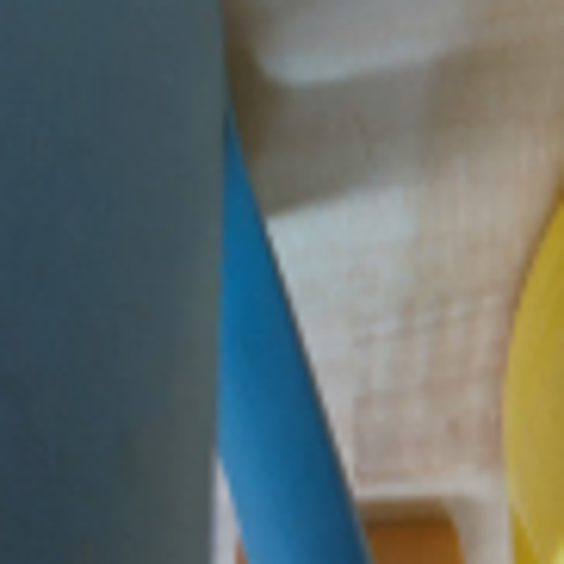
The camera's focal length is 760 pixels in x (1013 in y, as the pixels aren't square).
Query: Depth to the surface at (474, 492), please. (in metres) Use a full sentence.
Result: The distance from the camera to the surface at (474, 492) is 0.148 m.
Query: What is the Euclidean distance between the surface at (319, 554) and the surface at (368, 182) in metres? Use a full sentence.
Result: The 3D distance between the surface at (319, 554) and the surface at (368, 182) comes to 0.046 m.
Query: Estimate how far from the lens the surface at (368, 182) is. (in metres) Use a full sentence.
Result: From where the picture was taken, the surface at (368, 182) is about 0.115 m away.
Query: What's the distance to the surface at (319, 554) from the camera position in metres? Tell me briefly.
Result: The surface at (319, 554) sits 0.084 m from the camera.
